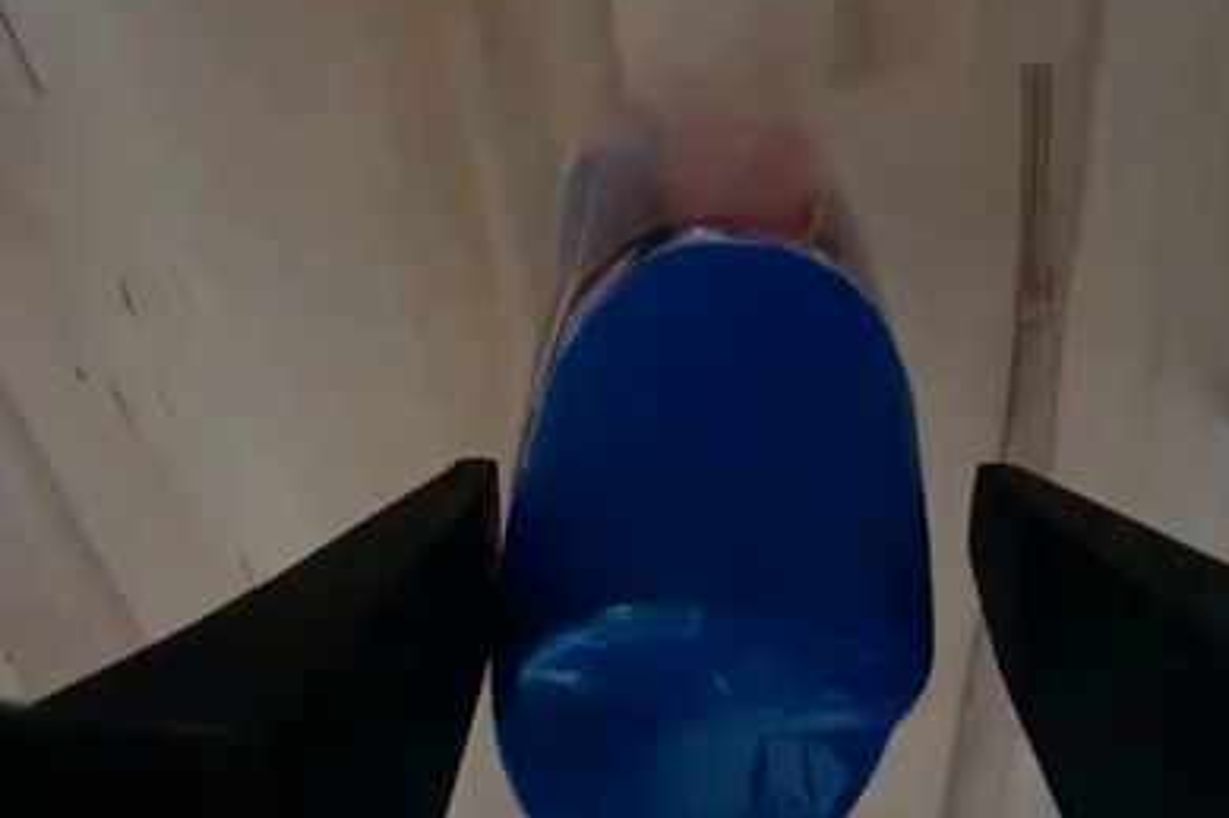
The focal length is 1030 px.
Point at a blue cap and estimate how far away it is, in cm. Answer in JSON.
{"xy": [721, 585], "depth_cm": 8.4}
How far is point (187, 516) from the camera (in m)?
0.186
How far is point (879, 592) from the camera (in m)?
0.088
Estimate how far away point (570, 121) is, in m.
0.151
